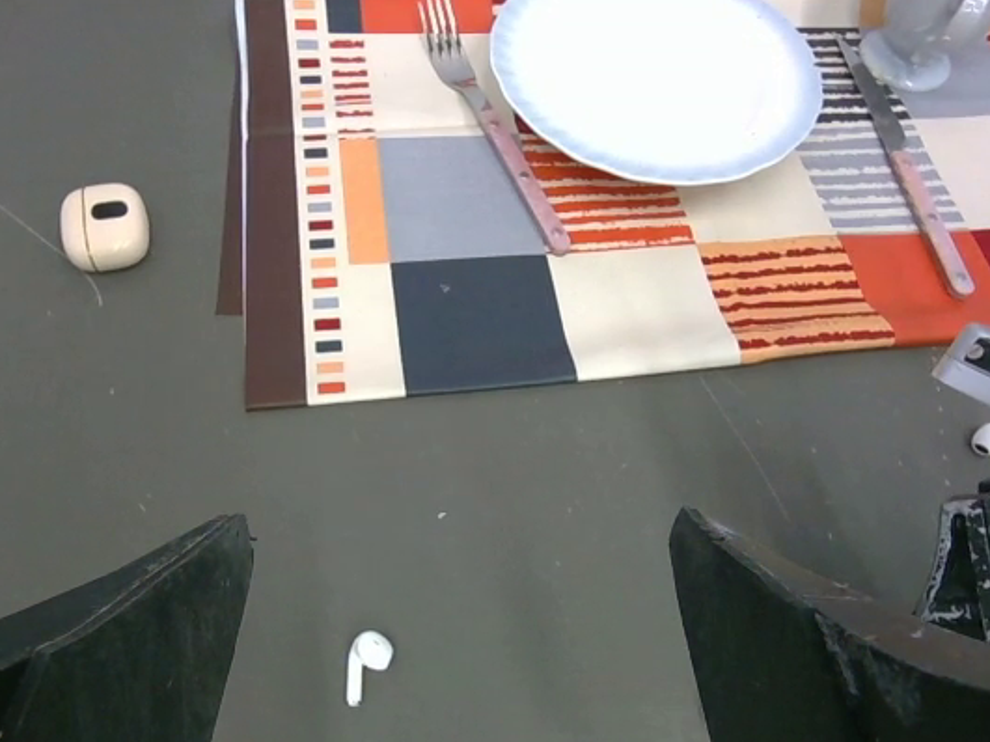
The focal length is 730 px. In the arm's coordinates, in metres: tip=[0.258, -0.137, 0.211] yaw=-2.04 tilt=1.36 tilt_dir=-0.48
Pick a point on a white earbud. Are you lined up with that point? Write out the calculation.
White earbud: at (371, 651)
Spot straight below the gripper: (425, 690)
Offset right in the image: about -0.024 m
Offset up in the image: about 0.014 m
Image right, in the arm's axes = (cos(yaw), sin(yaw)) = (cos(-2.04), sin(-2.04)) = (-0.452, -0.892)
Image up, in the arm's axes = (-sin(yaw), cos(yaw)) = (0.892, -0.452)
Move = offset right * image right + offset up * image up = -0.024 * (-0.452, -0.892) + 0.014 * (0.892, -0.452) = (0.023, 0.015) m
New position = tip + move = (0.258, -0.137) + (0.023, 0.015) = (0.281, -0.122) m
Length of the move = sqrt(0.023^2 + 0.015^2) = 0.027 m
Lined up (within 0.02 m)? 0.027 >= 0.02, so no
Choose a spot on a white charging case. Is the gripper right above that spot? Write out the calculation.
White charging case: at (101, 220)
Spot straight below the gripper: (425, 690)
Offset right in the image: about -0.184 m
Offset up in the image: about 0.234 m
Image right, in the arm's axes = (cos(yaw), sin(yaw)) = (cos(-2.04), sin(-2.04)) = (-0.452, -0.892)
Image up, in the arm's axes = (-sin(yaw), cos(yaw)) = (0.892, -0.452)
Move = offset right * image right + offset up * image up = -0.184 * (-0.452, -0.892) + 0.234 * (0.892, -0.452) = (0.292, 0.058) m
New position = tip + move = (0.258, -0.137) + (0.292, 0.058) = (0.550, -0.079) m
Length of the move = sqrt(0.292^2 + 0.058^2) = 0.298 m
Lined up (within 0.02 m)? 0.298 >= 0.02, so no
